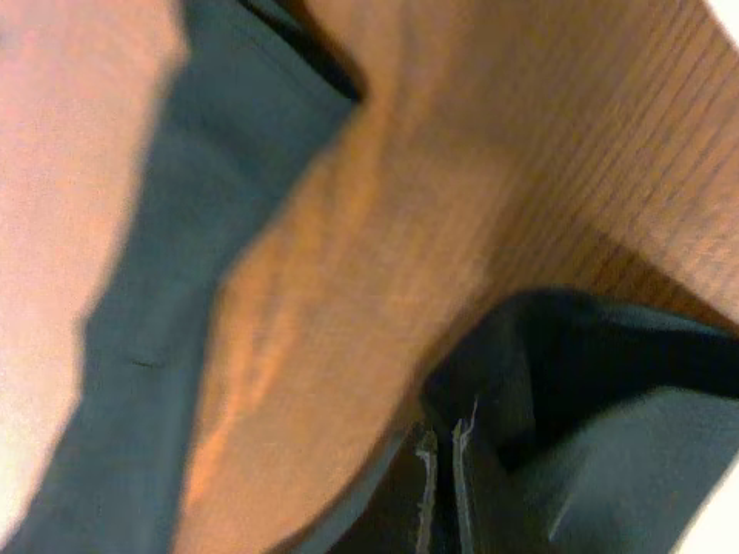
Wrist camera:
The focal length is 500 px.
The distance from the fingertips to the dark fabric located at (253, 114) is 17.1 centimetres.
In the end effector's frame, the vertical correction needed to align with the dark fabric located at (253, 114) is 4.6 centimetres up.
